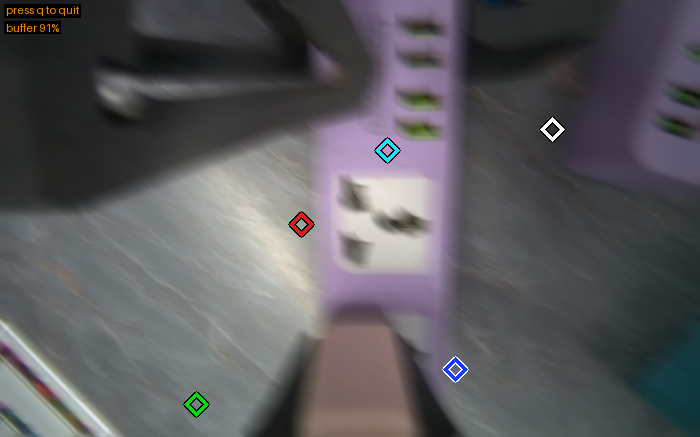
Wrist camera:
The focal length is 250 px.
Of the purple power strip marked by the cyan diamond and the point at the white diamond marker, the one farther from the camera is the point at the white diamond marker.
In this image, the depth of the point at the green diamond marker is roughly 140 millimeters.
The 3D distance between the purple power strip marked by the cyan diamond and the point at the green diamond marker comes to 168 millimeters.
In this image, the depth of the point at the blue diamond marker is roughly 131 millimeters.
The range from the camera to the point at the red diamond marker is 124 millimeters.
